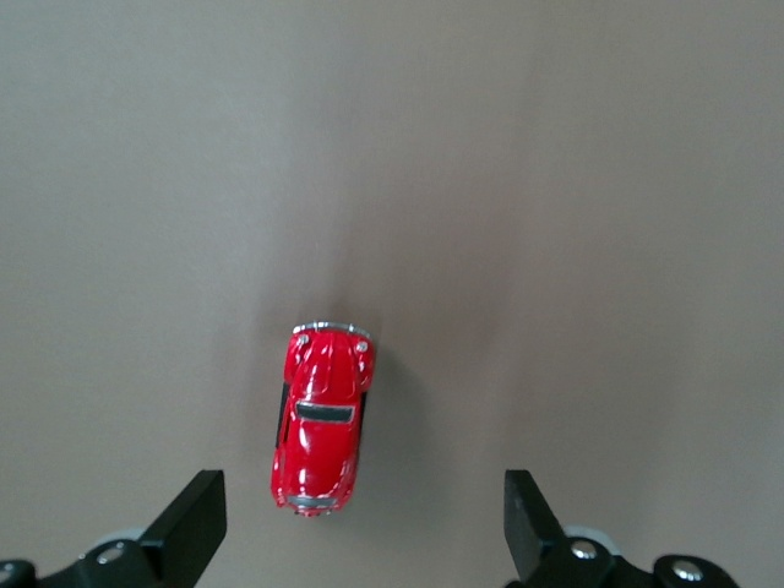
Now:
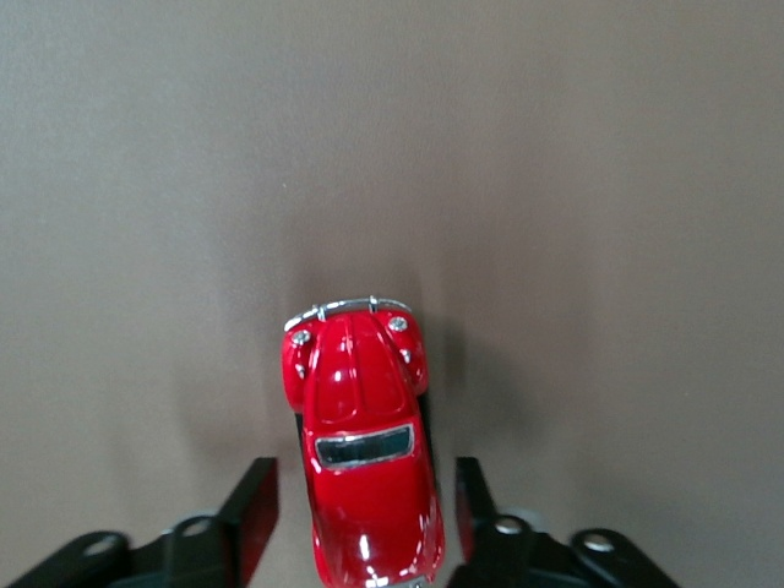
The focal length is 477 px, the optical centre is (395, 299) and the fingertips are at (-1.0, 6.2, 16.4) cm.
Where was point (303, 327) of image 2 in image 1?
[305, 333]
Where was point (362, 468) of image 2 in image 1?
[318, 424]
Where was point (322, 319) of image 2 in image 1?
[317, 332]
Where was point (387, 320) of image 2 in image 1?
[356, 342]
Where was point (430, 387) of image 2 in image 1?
[371, 389]
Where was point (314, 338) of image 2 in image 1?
[310, 342]
